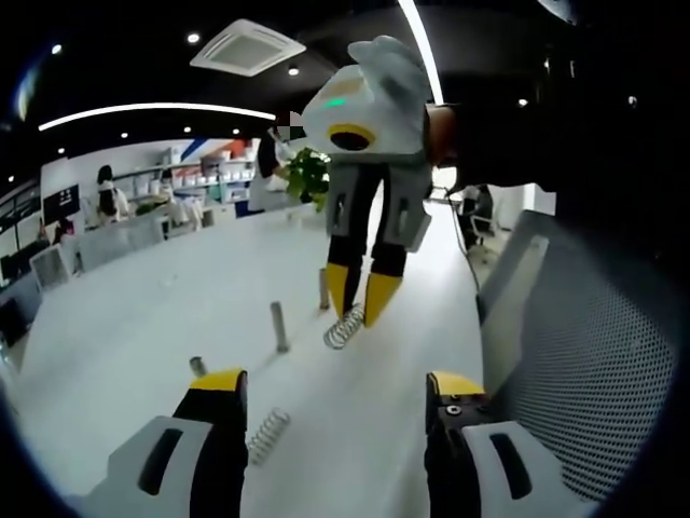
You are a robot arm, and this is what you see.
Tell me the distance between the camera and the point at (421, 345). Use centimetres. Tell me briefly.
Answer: Approximately 24.0 centimeters.
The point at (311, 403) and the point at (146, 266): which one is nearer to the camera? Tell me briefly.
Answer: Should be the point at (311, 403).
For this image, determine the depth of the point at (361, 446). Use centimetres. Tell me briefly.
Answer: Roughly 13.2 centimeters.
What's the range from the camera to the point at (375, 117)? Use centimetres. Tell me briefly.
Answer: About 10.2 centimeters.
